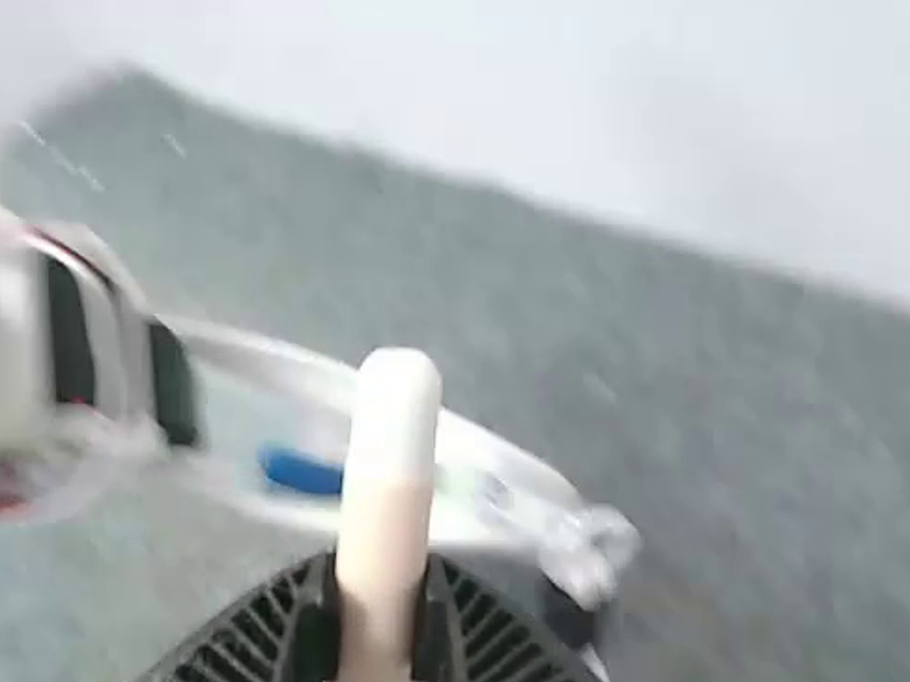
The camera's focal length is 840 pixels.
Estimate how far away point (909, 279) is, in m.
0.452
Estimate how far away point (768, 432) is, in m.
0.449
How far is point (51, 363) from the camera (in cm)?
16.2
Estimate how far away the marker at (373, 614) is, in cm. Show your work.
Physical size ≈ 1.1 cm
Edges: (340, 611), (413, 619)
Size in pixels = sqrt((413 - 340)^2 + (619 - 611)^2) = 73 px
Depth = focal length * physical size / size in pixels = 840 * 1.1 / 73 = 12.7 cm
